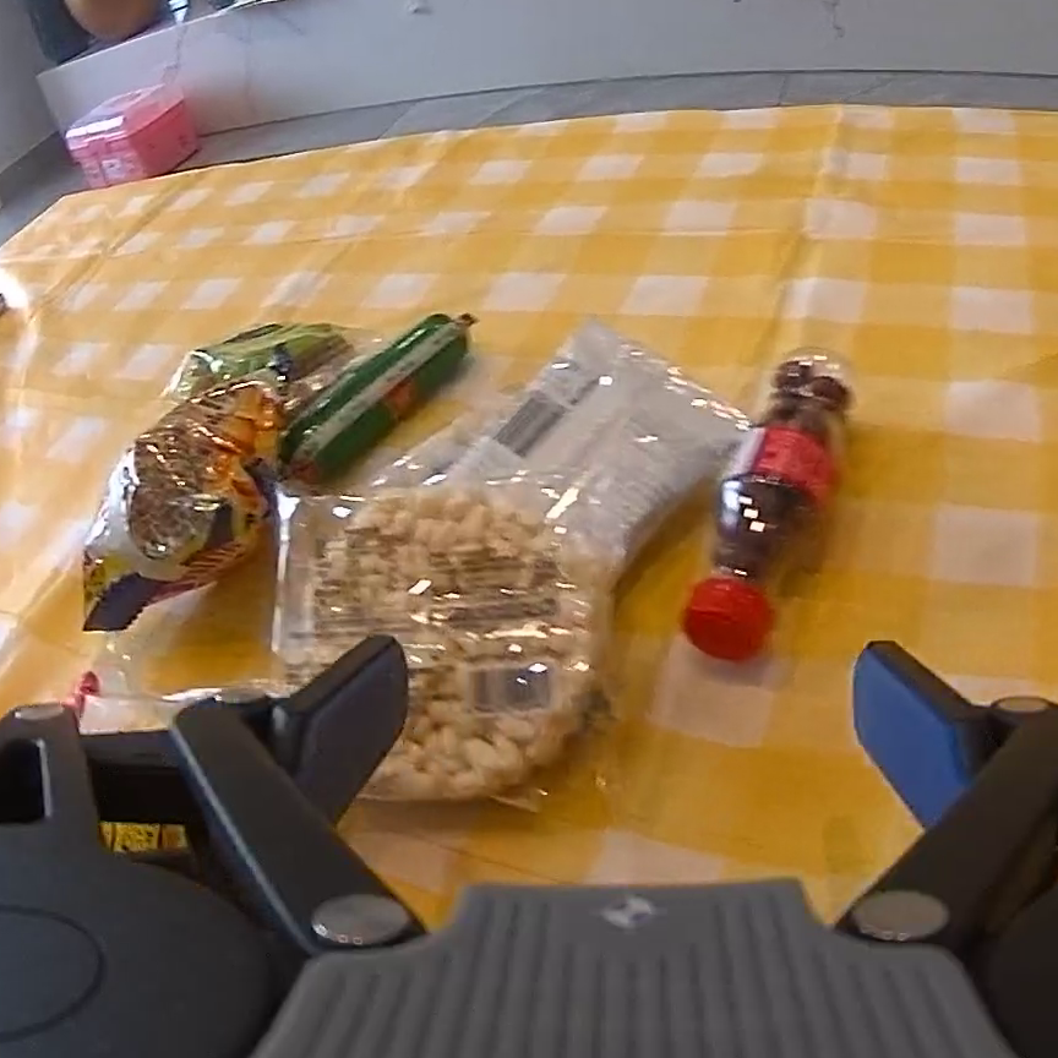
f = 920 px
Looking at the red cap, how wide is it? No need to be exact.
2 cm
